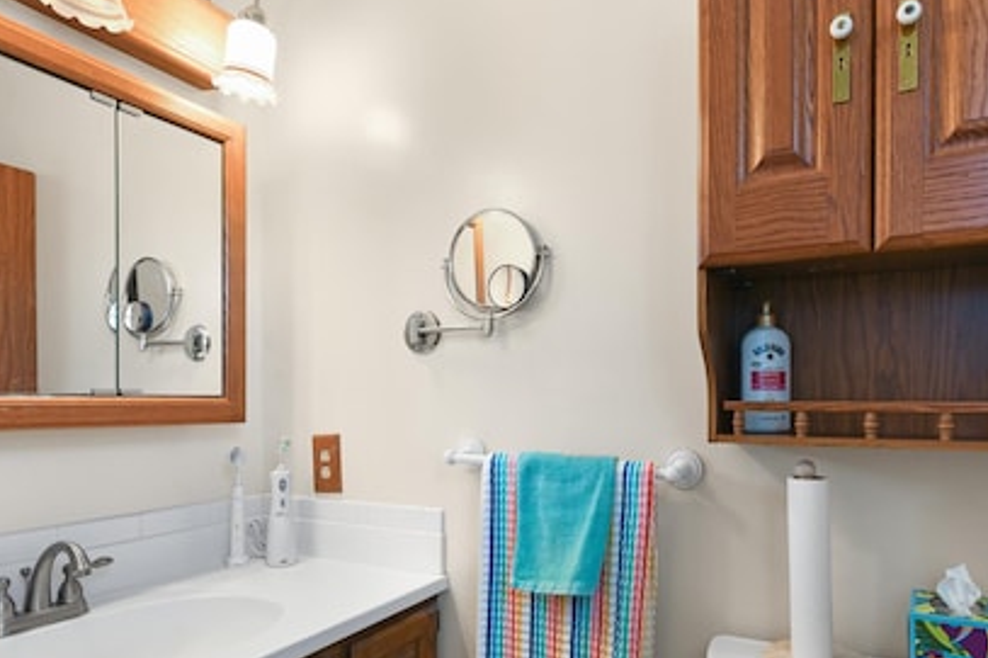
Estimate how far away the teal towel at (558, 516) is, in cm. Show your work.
Endpoints: (564, 454), (564, 596)
Physical size ≈ 27.3 cm
Apparent size = 596 − 454 = 142 px
Focal length ≈ 630 px
Depth = focal length × physical size / apparent size = 630 × 27.3 / 142 = 121.1 cm
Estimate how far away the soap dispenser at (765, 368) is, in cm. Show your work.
Endpoints: (765, 301), (765, 434)
Physical size ≈ 22.2 cm
Apparent size = 434 − 301 = 133 px
Depth = focal length × physical size / apparent size = 630 × 22.2 / 133 = 105.2 cm
